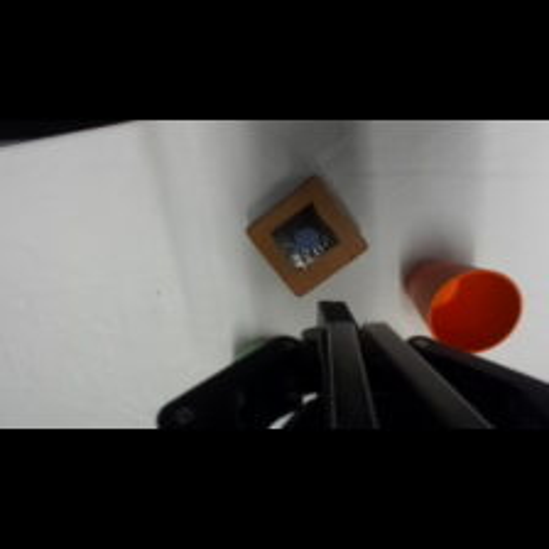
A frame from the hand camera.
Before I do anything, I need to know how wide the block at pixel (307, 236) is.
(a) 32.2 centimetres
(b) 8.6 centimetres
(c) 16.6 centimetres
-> (b)
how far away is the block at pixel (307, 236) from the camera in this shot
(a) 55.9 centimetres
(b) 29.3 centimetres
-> (b)
